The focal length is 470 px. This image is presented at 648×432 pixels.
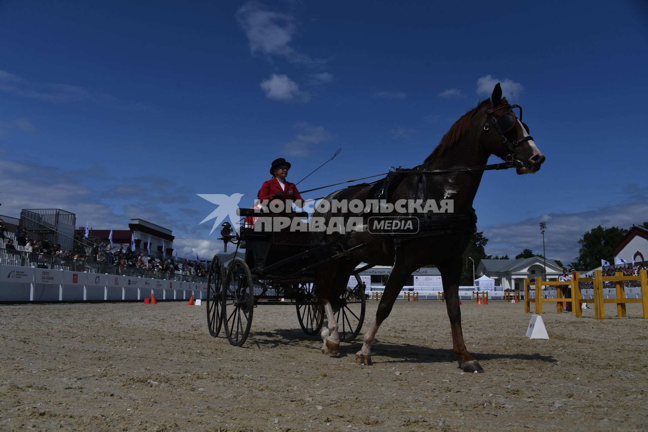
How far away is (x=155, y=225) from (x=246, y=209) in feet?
174

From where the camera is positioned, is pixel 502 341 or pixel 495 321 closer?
pixel 502 341

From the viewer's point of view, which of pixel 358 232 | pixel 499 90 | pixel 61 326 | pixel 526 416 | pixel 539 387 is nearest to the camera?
pixel 526 416

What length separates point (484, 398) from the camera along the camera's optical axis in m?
3.83

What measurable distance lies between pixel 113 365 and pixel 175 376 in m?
0.98

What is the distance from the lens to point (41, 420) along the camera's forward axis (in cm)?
304

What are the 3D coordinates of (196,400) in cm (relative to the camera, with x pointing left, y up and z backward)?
(100, -145, -367)

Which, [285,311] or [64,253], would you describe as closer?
[285,311]

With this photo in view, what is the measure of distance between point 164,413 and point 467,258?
4033 mm

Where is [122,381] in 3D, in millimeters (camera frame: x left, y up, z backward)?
(1814, -1495, -4199)

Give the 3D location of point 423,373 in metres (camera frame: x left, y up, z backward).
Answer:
(-1.06, -1.68, -4.97)

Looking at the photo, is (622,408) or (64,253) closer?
(622,408)

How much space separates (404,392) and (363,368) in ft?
4.33

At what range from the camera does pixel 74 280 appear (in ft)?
66.7

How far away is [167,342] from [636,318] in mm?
13229

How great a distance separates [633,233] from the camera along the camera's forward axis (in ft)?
200

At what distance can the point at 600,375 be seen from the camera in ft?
15.6

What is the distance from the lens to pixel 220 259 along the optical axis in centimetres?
844

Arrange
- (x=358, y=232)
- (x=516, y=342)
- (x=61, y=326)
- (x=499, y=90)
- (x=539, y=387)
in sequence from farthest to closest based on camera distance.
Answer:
1. (x=61, y=326)
2. (x=516, y=342)
3. (x=358, y=232)
4. (x=499, y=90)
5. (x=539, y=387)

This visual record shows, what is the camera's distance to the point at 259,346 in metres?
7.18

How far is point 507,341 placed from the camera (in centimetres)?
795

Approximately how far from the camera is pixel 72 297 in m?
20.1

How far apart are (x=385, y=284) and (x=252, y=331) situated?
4.53 m
